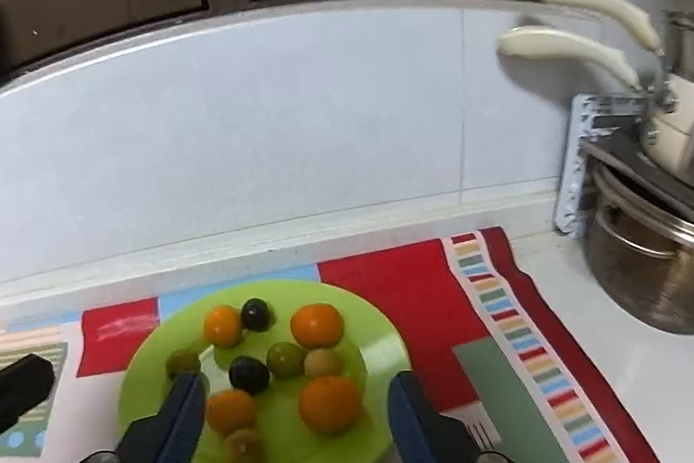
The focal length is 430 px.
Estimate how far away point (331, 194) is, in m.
0.392
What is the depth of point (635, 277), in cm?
29.4
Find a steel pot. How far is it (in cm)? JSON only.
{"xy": [656, 266], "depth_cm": 26.8}
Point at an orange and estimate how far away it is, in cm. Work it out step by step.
Position in the image: (330, 403)
Opposite edges: (298, 405), (362, 405)
Span in pixels = 362 - 298 = 64 px
Real span ≈ 4.1 cm
Distance from the camera = focal length × real span / span in pixels = 430 × 4.1 / 64 = 27.5 cm
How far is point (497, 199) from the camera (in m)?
0.416
